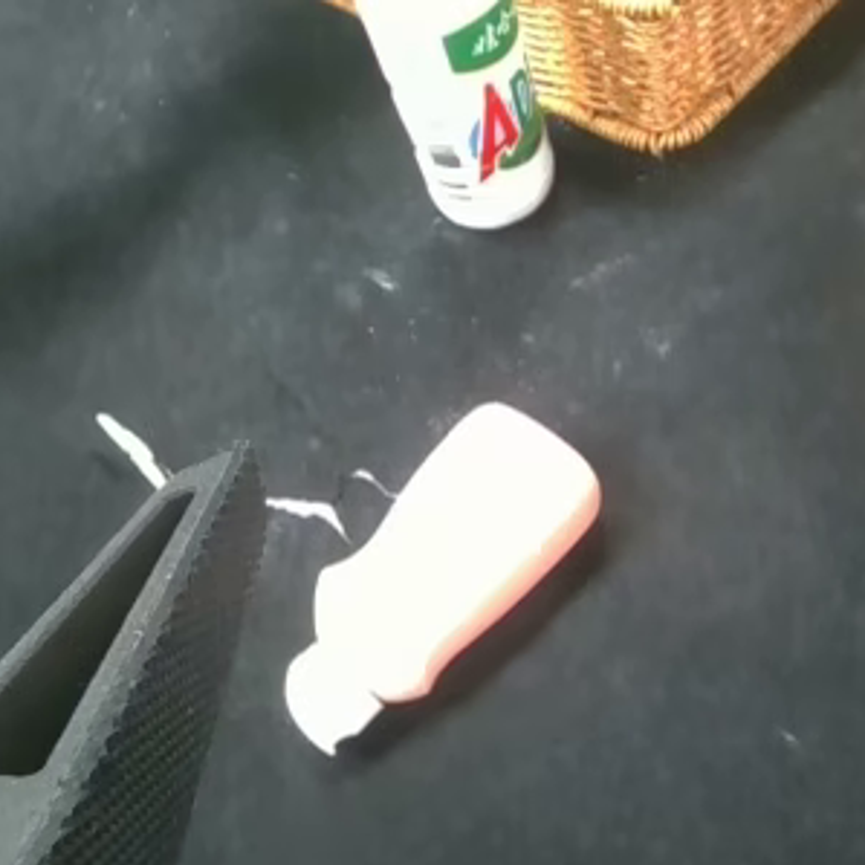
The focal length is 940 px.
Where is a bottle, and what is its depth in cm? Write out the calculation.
Pixel: (493, 510)
Opposite edges: (290, 710), (560, 440)
Apparent size = √((560 − 290)² + (710 − 440)²) = 382 px
Real size ≈ 11.6 cm
Distance = focal length × real size / apparent size = 940 × 11.6 / 382 = 28.5 cm
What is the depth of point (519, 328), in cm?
35.0
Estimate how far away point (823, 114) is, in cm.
36.3
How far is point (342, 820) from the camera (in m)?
0.283
